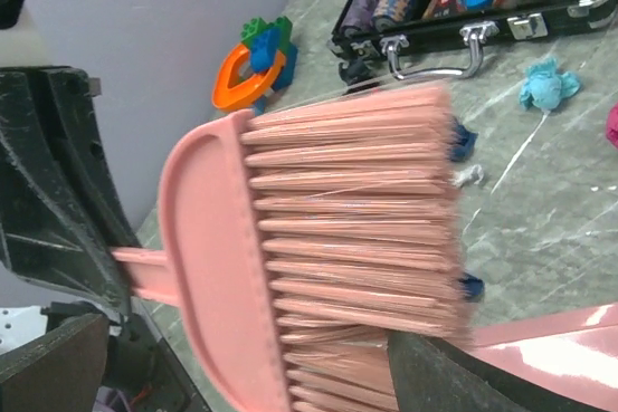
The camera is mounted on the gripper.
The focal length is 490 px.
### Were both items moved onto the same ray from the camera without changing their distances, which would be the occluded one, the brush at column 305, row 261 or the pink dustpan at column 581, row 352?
the pink dustpan

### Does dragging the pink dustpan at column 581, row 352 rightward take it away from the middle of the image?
yes

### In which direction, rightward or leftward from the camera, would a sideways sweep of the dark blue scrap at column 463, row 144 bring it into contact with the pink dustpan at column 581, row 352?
rightward

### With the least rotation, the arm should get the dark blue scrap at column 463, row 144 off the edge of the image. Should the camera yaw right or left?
left

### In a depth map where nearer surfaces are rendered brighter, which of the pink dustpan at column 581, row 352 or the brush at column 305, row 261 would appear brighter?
the brush

